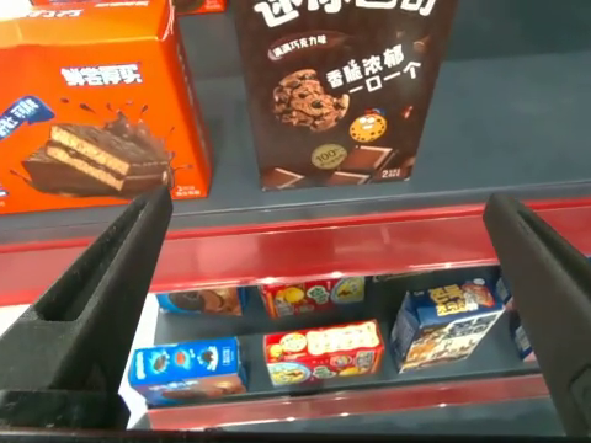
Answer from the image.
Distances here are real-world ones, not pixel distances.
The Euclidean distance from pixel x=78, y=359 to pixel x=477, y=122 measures 0.262 m.
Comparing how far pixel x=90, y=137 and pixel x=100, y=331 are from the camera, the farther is pixel x=90, y=137.
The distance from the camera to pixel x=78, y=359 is 0.073 m.
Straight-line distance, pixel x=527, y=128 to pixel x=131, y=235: 0.256 m.
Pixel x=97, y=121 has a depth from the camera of 0.180 m.
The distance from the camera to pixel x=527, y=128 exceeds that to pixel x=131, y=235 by 0.161 m.
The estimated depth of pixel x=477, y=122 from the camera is 0.263 m.
